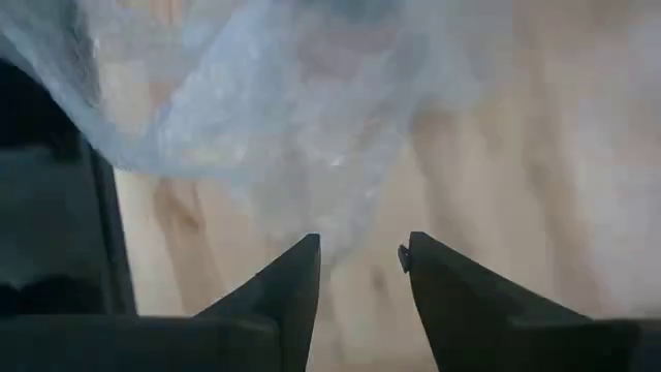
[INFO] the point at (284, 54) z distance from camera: 10.5 in.
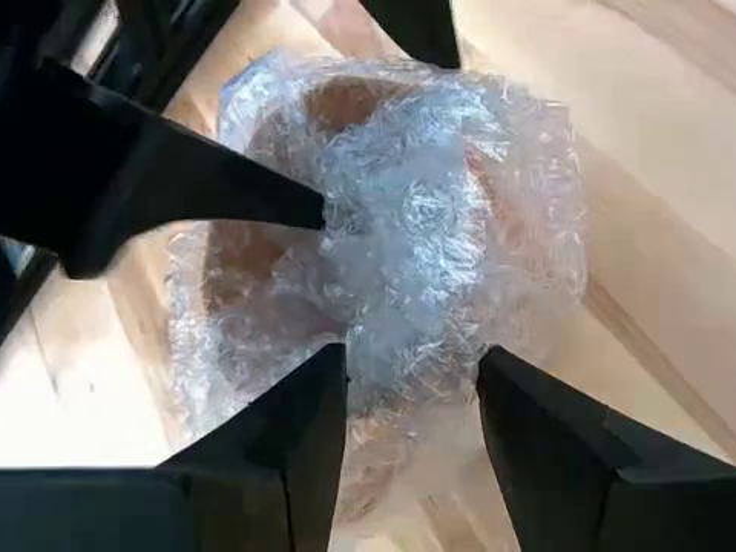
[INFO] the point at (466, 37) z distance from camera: 8.9 in.
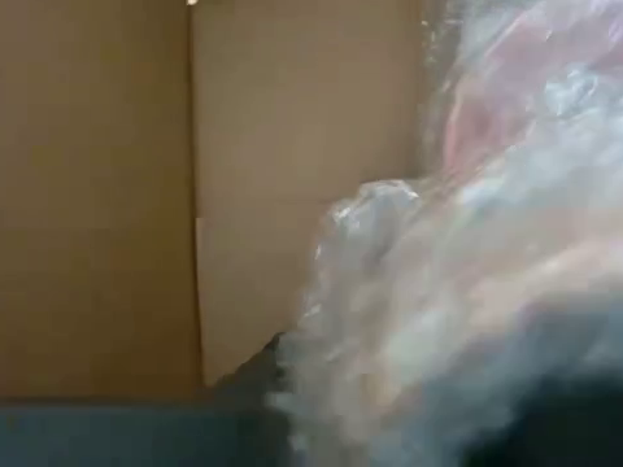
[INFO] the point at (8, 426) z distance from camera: 1.4 in.
